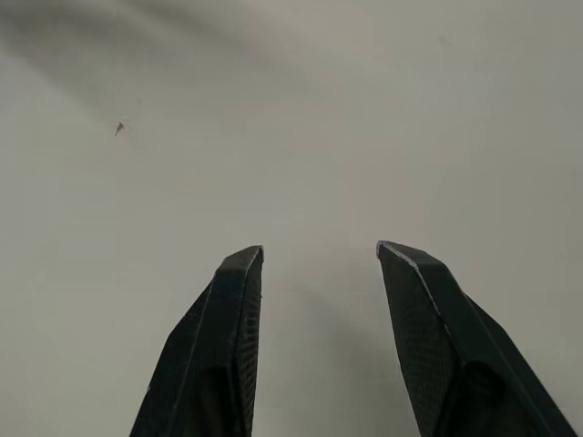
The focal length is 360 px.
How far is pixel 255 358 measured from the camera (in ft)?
0.250

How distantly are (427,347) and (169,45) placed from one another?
0.786 feet

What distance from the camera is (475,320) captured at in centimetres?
6.2

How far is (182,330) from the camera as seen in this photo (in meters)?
0.065

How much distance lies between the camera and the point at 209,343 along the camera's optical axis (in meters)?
0.061

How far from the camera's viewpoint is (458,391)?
0.195ft

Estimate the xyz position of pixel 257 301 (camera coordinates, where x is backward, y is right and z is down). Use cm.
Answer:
(-8.4, -0.9, 2.0)

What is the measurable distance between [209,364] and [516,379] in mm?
50

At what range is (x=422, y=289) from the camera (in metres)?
0.070

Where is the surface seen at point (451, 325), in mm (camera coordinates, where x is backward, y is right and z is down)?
(-61, 27, 19)

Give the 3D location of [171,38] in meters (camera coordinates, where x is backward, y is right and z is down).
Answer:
(-0.232, -0.081, -0.119)

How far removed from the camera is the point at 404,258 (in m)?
0.081

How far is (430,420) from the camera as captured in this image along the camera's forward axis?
6.7 cm

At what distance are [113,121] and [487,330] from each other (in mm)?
218

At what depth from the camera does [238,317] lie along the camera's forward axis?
6.5 centimetres

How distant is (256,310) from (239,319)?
0.016 meters
